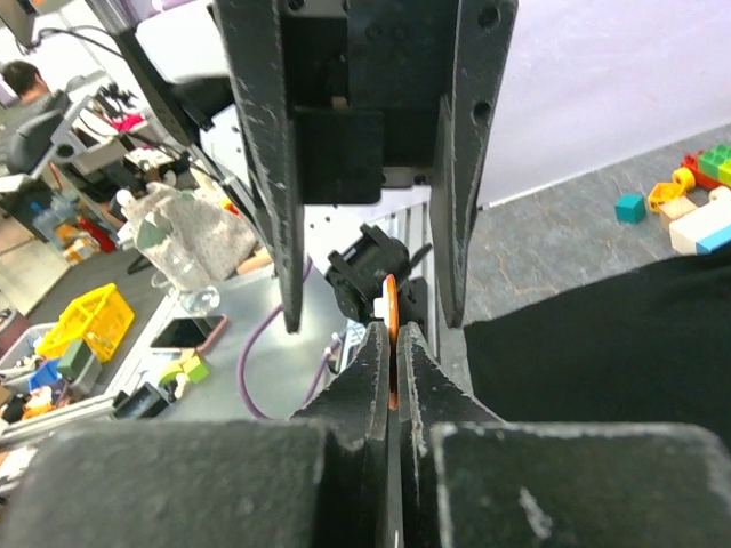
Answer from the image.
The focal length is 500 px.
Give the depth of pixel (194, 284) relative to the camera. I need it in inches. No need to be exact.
~37 in
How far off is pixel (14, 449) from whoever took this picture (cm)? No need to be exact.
~83 cm
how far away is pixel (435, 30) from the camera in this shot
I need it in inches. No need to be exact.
~7 in
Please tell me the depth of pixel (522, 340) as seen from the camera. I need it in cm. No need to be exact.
~51 cm
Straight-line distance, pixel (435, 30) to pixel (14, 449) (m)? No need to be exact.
~0.95 m
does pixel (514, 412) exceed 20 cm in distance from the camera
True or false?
true
